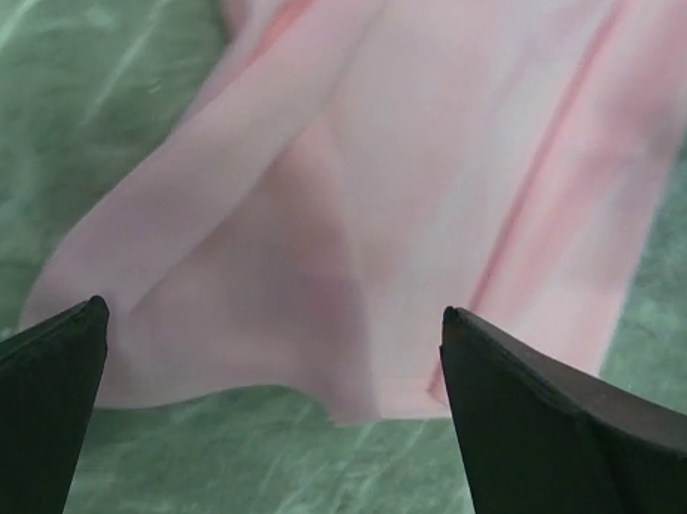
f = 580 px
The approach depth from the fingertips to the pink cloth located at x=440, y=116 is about 10.4 cm.
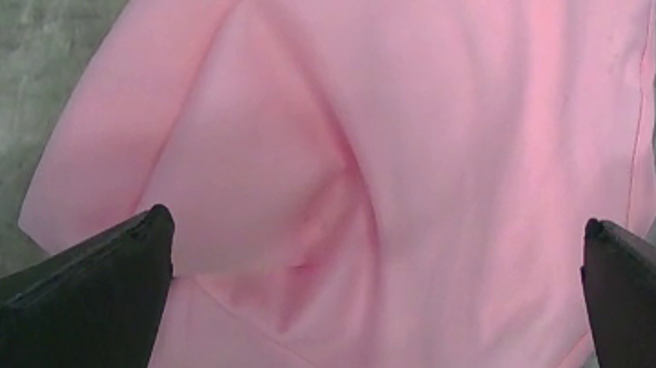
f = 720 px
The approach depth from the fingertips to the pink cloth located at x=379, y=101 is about 10.5 cm.
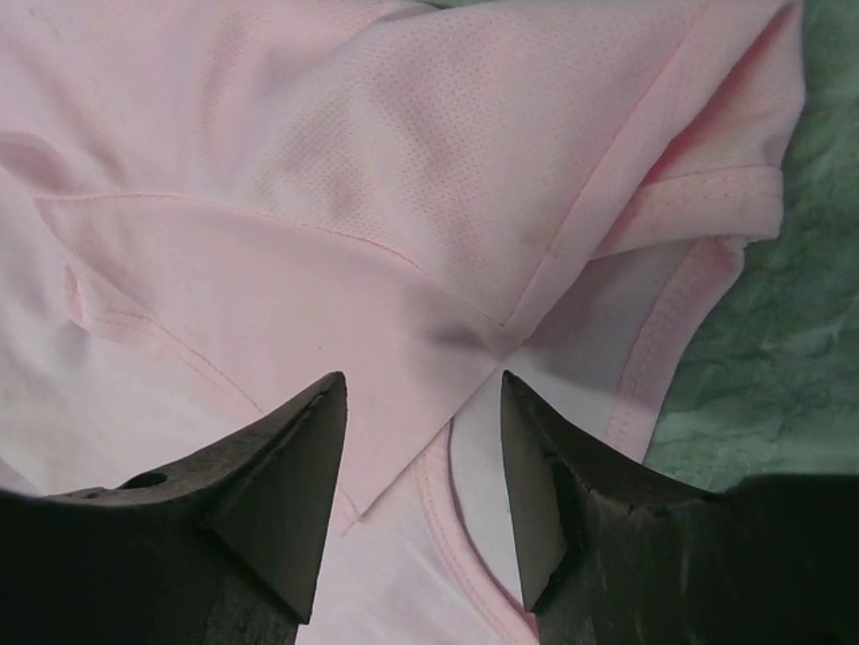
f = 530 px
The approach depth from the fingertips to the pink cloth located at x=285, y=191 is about 4.3 cm.
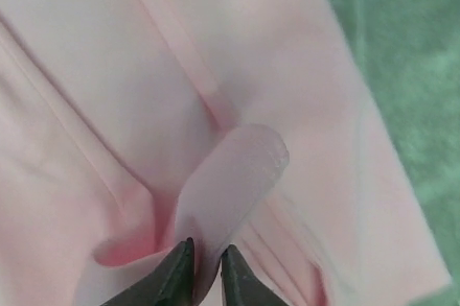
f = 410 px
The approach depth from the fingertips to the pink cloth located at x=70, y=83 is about 8.4 cm.
